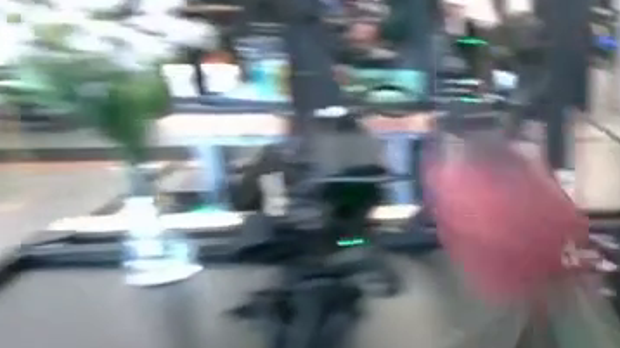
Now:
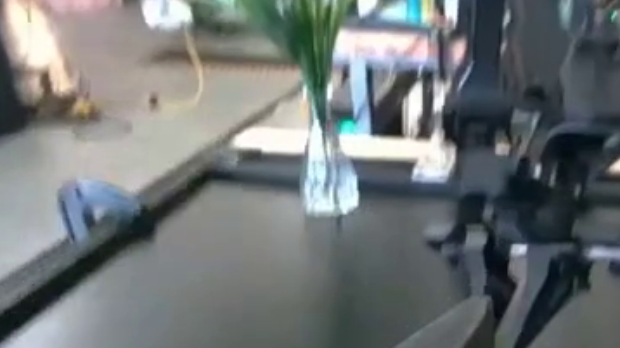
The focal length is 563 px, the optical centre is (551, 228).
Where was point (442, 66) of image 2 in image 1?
[297, 140]
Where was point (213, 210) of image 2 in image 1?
[36, 292]
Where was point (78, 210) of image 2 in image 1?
out of view
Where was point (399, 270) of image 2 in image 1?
[230, 324]
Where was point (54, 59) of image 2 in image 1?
out of view
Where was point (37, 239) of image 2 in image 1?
out of view
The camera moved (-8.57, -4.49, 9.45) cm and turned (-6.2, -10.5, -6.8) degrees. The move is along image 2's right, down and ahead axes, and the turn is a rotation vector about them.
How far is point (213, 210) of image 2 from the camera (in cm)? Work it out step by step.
In image 1: (36, 292)
Lens distortion: too large to triangulate
Depth: about 69.7 cm
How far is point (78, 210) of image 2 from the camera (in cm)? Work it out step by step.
In image 1: out of view, so can't triangulate
Depth: about 64.8 cm
